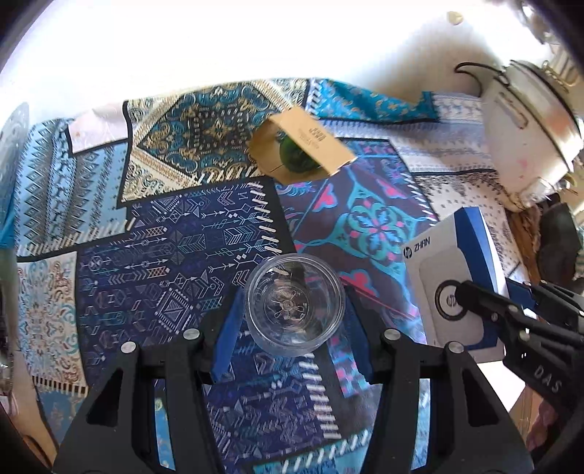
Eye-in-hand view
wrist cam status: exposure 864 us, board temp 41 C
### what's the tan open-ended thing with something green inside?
a small cardboard carton

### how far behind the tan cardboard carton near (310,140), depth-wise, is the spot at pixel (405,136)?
14.7 cm.

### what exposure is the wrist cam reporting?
864 us

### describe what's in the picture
A black gripper is over a blue and cream patchwork cloth with a clear round object between its jaws, a tan open-ended carton with something green inside, and a blue and white box by another black gripper at the right.

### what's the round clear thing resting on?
It's resting on a patchwork-patterned cloth.

